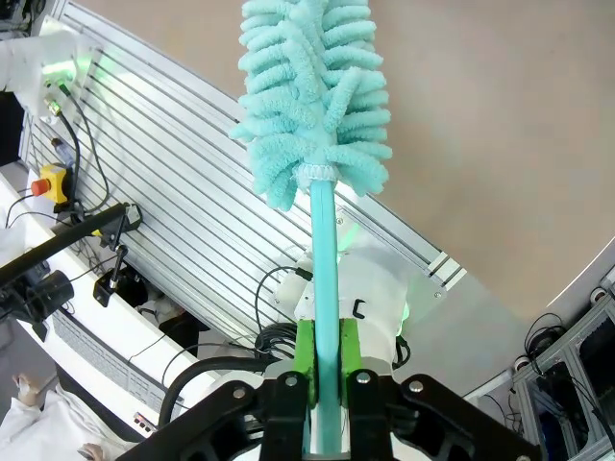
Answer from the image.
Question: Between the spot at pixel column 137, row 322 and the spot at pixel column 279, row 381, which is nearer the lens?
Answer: The spot at pixel column 279, row 381.

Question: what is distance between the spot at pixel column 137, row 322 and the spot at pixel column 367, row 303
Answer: 49.7 centimeters.

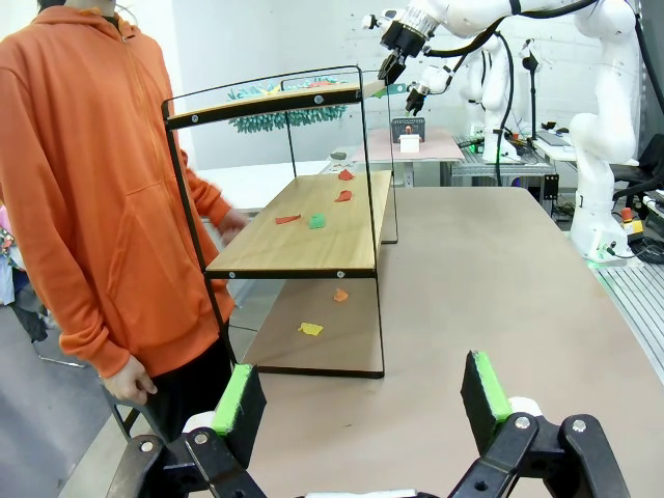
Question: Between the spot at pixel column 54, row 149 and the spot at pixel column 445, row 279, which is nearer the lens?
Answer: The spot at pixel column 54, row 149.

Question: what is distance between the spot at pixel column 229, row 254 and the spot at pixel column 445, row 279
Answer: 38.6 centimeters.

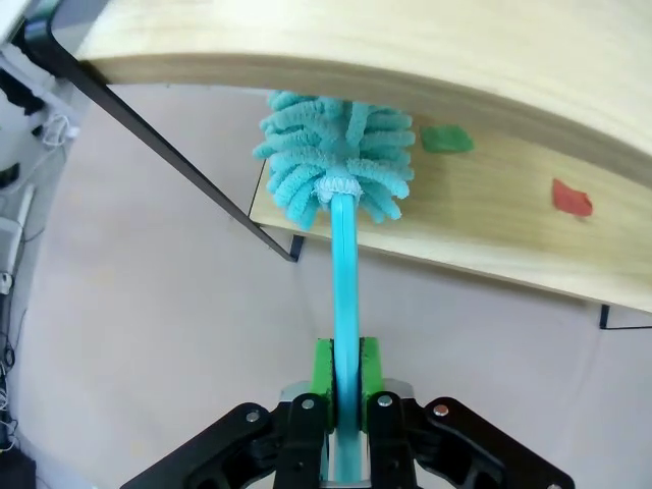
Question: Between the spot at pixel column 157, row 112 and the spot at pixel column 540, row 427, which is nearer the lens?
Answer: The spot at pixel column 540, row 427.

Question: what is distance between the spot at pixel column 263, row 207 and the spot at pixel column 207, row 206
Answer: 20.6 centimeters.

